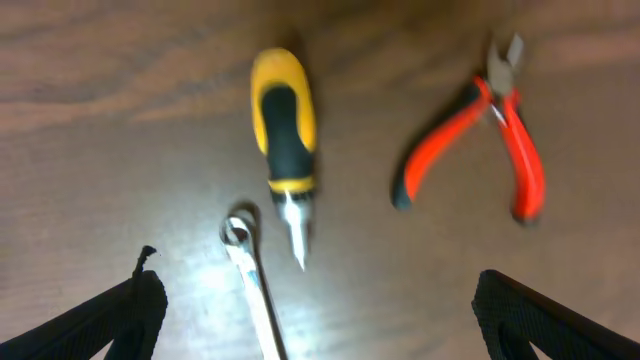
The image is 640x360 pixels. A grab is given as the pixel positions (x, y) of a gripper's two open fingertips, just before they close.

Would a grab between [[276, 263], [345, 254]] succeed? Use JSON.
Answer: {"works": false, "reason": "slips"}

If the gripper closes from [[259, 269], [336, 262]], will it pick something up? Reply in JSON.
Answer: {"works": false, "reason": "slips"}

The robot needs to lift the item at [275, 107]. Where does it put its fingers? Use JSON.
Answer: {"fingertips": [[248, 170], [333, 165]]}

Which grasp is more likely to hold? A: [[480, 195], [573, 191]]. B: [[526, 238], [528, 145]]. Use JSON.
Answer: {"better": "A", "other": "finger_hits_object"}

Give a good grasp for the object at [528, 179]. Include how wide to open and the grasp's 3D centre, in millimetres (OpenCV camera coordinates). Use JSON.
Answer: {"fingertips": [[369, 151], [467, 167]], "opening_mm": 59, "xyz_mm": [59, -11, 185]}

